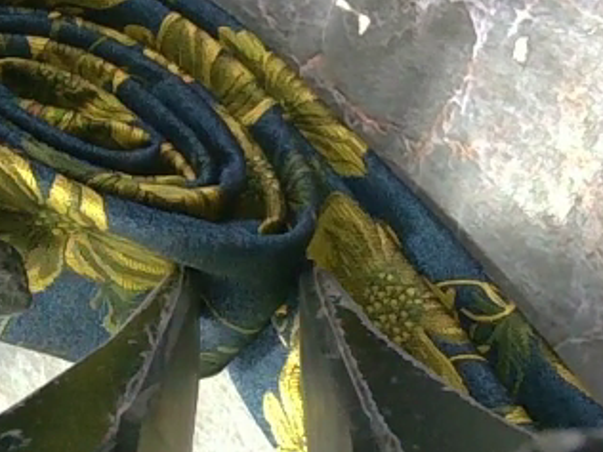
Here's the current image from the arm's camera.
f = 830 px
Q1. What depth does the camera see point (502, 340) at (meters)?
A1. 0.135

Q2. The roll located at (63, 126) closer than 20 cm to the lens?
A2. yes

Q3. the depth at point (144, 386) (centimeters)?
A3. 9.1

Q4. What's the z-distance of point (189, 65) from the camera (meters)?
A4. 0.157

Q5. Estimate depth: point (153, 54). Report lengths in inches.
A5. 6.1

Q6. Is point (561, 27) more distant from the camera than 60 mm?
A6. yes

